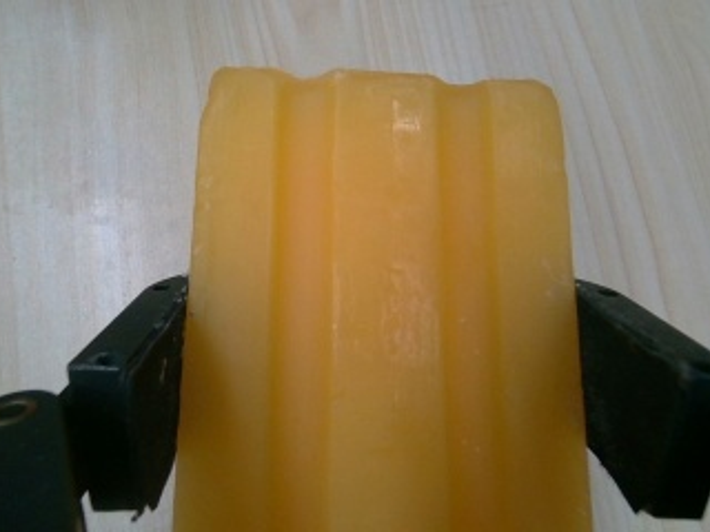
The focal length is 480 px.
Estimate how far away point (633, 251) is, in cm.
20.6
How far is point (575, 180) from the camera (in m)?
0.209
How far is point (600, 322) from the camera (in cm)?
7.8
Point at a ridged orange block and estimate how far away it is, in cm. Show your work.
Pixel: (382, 411)
Opposite edges: (189, 300), (573, 300)
Size in pixels = 573 − 189 = 384 px
Real size ≈ 6.6 cm
Depth = focal length × real size / size in pixels = 480 × 6.6 / 384 = 8.2 cm
